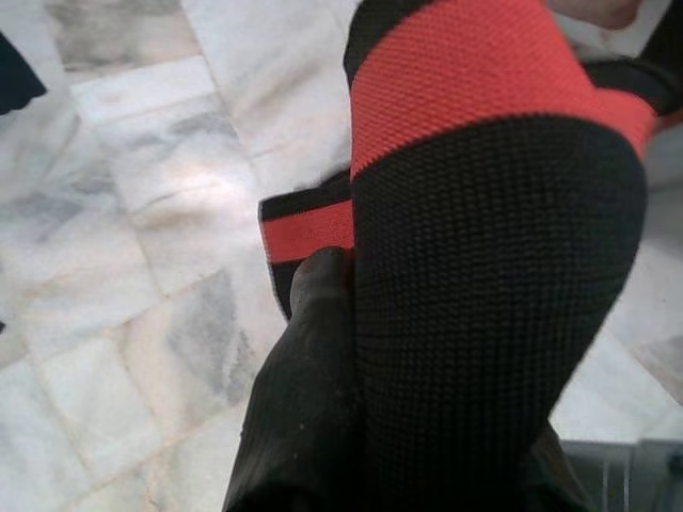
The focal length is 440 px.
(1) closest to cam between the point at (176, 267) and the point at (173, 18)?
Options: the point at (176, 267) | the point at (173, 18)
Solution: the point at (176, 267)
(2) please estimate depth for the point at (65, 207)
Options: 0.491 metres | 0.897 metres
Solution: 0.897 metres
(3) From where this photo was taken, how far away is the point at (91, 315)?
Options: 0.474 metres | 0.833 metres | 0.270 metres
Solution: 0.833 metres
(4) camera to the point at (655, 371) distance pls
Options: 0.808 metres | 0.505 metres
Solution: 0.808 metres
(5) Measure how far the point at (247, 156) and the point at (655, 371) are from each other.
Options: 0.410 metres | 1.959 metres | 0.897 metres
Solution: 0.897 metres
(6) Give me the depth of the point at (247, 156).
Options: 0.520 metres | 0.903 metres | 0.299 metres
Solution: 0.903 metres
